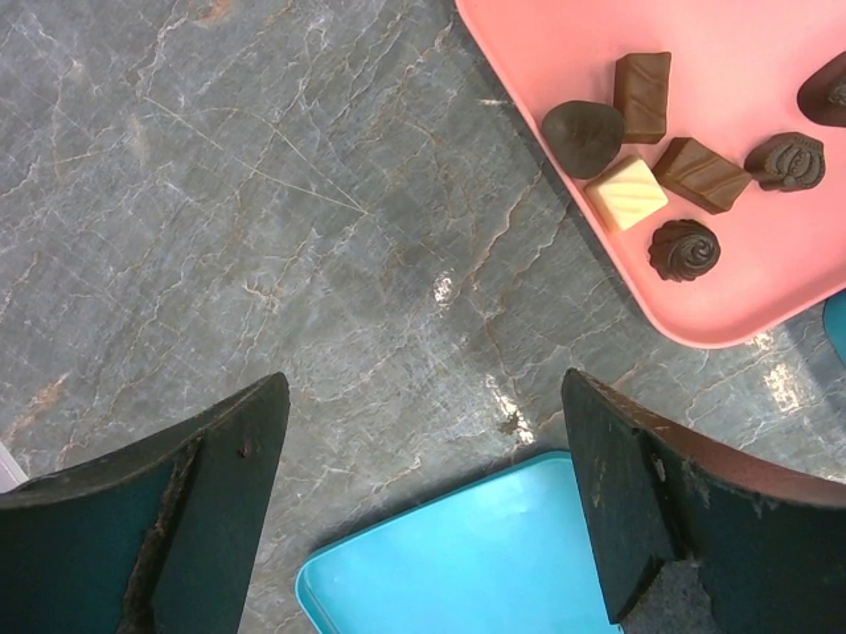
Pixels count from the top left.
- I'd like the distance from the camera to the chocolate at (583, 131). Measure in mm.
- Relative to the camera, the chocolate at (583, 131) sits at a depth of 215 mm.
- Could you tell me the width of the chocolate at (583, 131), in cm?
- The span of the chocolate at (583, 131) from edge to edge is 3.0 cm.
